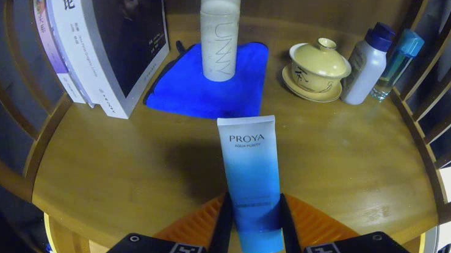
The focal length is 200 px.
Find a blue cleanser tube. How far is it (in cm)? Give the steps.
Pixel: (248, 137)
Edge pixels: (228, 187), (279, 183)
Size in pixels = √((279 - 228)² + (187 - 183)²) = 51 px
True size ≈ 3.2 cm
Distance = focal length · true size / size in pixels = 200 · 3.2 / 51 = 12.5 cm
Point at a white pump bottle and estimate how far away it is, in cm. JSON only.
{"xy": [221, 0], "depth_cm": 15.9}
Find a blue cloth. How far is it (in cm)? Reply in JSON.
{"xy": [185, 94], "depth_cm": 21.7}
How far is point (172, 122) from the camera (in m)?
0.211
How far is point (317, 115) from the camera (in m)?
0.245
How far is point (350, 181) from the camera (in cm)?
18.4
